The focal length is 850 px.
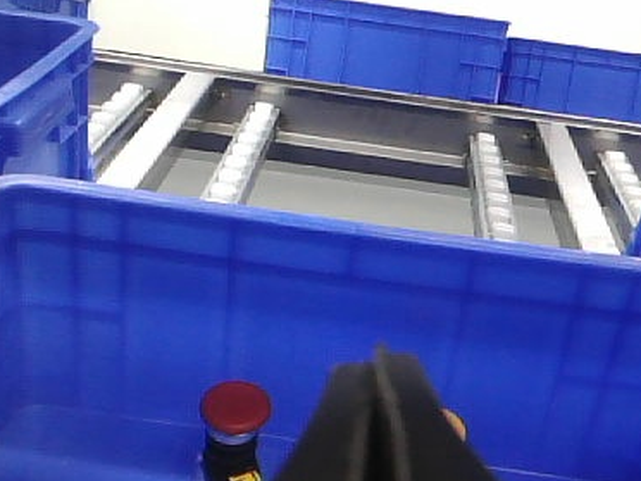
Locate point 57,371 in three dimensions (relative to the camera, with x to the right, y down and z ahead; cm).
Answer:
(-16.5, 8.2, 55.1)

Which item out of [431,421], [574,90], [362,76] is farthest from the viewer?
[574,90]

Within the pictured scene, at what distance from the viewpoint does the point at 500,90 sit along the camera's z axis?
1.809 metres

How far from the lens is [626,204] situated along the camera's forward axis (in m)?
1.003

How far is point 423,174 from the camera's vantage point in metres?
1.144

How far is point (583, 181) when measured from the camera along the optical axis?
3.186ft

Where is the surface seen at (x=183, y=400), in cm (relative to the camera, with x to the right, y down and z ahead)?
(-8.7, 10.1, 55.1)

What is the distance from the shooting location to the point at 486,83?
4.899 ft

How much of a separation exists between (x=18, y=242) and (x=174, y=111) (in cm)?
55.1

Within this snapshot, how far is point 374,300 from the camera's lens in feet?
1.648

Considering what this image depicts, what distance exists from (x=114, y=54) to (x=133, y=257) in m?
0.748

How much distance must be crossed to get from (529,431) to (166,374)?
230mm

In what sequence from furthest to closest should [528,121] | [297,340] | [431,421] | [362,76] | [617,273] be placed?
[362,76] > [528,121] > [297,340] > [617,273] > [431,421]

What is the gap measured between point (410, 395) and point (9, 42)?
0.782m

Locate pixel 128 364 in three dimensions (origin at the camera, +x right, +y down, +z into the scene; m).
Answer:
(-0.119, 0.077, 0.542)

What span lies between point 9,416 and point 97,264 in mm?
118

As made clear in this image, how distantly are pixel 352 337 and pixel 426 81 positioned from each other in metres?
1.056

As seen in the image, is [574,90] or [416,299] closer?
[416,299]

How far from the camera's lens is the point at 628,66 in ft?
5.845

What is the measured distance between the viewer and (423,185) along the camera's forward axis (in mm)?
1132

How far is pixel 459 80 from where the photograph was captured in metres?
1.494

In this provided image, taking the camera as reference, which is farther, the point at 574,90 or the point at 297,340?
the point at 574,90

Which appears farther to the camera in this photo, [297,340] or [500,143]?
[500,143]
